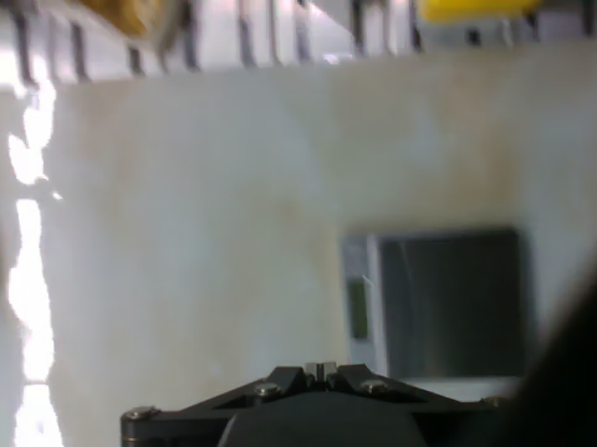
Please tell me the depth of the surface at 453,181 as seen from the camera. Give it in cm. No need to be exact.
39cm.
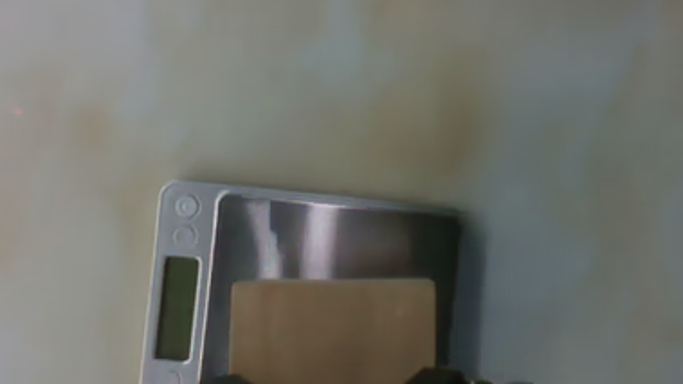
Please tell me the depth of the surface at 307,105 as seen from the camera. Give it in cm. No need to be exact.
34cm.
